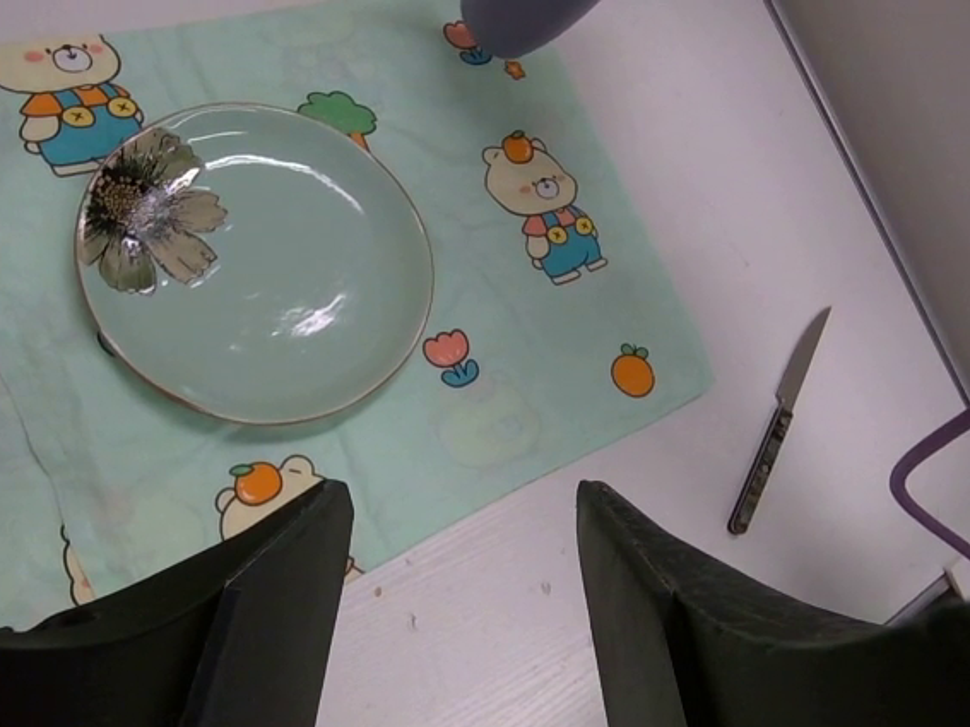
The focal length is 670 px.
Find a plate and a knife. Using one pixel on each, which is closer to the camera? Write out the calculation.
Plate: at (260, 257), depth: about 40.0 cm
Knife: at (775, 438), depth: about 51.8 cm
Comparison: 40.0 < 51.8
Closer: plate
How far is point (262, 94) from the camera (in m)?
0.43
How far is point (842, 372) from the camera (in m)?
0.57
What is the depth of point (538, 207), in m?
0.49
